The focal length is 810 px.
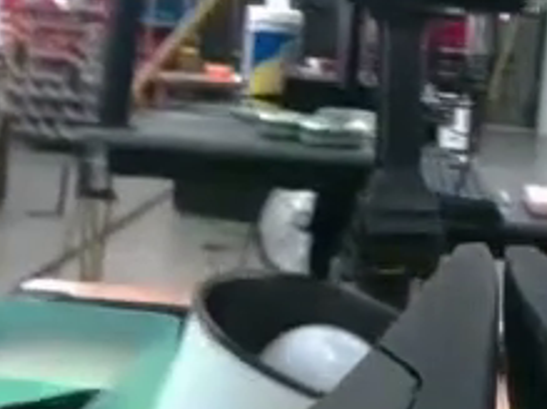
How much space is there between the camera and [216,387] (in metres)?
0.283

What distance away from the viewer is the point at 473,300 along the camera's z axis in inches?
3.33

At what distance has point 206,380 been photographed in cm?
28.7

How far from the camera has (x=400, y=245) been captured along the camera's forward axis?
719 mm

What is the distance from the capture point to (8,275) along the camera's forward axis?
2827mm

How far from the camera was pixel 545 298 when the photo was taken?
0.085 meters
